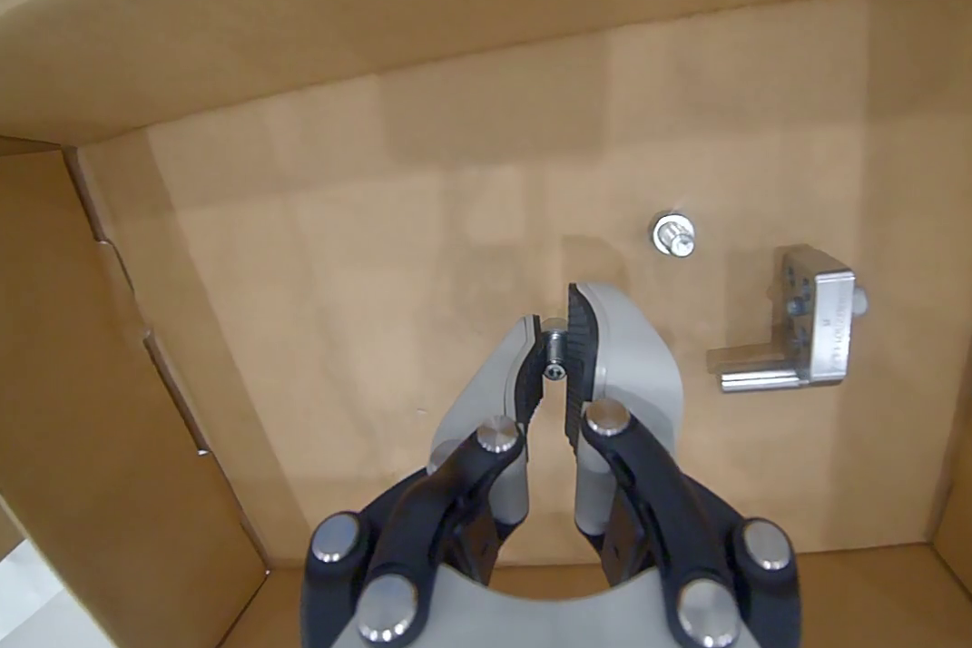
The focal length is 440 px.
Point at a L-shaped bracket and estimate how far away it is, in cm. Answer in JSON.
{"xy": [809, 332], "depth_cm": 12.4}
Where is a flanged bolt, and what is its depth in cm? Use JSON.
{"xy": [674, 231], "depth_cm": 12.8}
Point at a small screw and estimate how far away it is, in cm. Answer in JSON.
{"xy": [554, 356], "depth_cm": 12.2}
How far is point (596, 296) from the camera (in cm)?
11.7
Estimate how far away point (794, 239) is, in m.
0.133
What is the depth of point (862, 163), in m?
0.124
